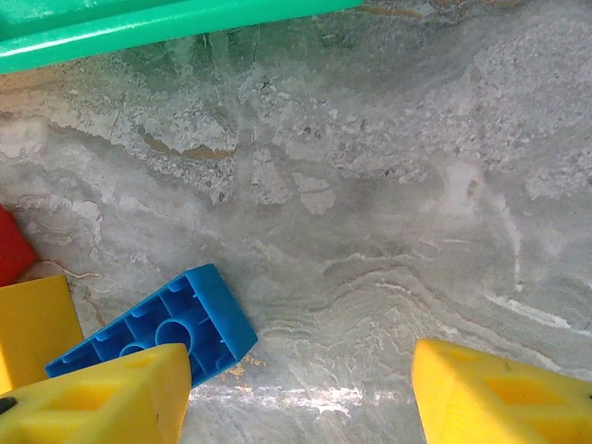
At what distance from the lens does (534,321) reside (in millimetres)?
112

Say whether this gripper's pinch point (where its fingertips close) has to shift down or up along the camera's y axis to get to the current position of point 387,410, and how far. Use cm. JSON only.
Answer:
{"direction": "down", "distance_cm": 2.9}

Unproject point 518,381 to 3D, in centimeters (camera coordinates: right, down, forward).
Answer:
(4.4, 3.1, 7.1)

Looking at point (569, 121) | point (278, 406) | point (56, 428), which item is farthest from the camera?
point (278, 406)

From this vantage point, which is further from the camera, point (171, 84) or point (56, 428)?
point (171, 84)

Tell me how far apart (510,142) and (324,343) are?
3.50 inches

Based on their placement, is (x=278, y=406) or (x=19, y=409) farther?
(x=278, y=406)

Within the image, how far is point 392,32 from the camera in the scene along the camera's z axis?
0.12 metres

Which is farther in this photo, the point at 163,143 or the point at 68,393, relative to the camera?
the point at 163,143

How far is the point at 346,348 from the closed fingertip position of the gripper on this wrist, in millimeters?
36

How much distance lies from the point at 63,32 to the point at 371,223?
0.353ft

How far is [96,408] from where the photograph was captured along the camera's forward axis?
0.07 m

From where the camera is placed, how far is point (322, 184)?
0.12m

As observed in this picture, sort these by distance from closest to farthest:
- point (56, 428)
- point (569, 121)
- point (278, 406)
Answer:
point (56, 428) < point (569, 121) < point (278, 406)

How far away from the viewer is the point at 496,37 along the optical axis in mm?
111

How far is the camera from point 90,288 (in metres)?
0.14

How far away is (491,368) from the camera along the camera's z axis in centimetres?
7.3

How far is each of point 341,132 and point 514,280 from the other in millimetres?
73

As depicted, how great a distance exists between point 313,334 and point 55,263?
0.11m

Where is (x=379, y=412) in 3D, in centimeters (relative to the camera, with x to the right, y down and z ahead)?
(2.8, 6.5, 12.3)

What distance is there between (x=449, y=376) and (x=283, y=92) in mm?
99

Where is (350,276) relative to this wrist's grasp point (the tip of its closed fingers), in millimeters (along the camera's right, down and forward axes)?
(17, -17, 30)

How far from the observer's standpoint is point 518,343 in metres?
0.11

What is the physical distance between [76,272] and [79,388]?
0.09m

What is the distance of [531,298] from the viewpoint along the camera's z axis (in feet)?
0.37

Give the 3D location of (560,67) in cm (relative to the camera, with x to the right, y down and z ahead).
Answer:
(7.9, -4.7, 10.8)

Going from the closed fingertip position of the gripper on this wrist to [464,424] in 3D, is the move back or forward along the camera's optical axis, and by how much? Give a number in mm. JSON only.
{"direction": "back", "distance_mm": 26}
